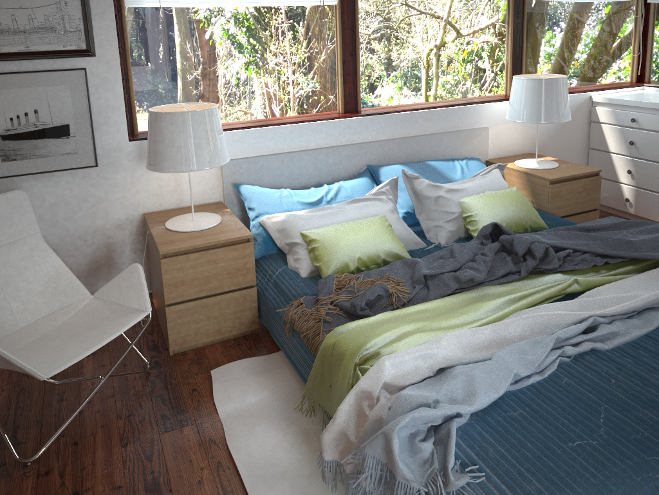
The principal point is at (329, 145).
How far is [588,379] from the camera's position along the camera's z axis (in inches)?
71.8

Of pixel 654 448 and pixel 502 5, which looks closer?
pixel 654 448

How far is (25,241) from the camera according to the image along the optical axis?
2.48m

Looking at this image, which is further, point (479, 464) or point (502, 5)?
point (502, 5)

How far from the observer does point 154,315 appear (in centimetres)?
297

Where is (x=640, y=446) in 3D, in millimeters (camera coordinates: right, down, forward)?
(846, 818, 1526)

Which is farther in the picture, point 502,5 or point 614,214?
point 614,214

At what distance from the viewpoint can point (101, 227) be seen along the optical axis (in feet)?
9.72

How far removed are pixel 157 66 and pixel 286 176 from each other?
952 millimetres

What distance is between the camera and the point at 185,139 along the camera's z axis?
2.58 m

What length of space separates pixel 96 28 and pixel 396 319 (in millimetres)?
1997

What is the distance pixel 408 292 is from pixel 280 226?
830mm

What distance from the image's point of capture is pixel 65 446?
2037 millimetres

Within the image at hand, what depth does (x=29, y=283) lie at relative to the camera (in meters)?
2.42

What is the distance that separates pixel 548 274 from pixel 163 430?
1.68 m

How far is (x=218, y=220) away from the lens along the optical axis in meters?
2.84

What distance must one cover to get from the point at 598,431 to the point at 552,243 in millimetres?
1040

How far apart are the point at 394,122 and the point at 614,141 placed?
1.77 m

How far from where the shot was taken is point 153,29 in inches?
119

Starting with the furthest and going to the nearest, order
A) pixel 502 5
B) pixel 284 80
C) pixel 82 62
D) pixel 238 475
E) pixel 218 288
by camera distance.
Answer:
pixel 502 5 → pixel 284 80 → pixel 82 62 → pixel 218 288 → pixel 238 475

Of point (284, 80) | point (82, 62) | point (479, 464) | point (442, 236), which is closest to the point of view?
point (479, 464)

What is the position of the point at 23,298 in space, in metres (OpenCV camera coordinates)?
(-1.30, 0.65, 2.38)

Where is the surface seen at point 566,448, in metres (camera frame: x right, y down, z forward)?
(0.64, 0.83, 1.53)
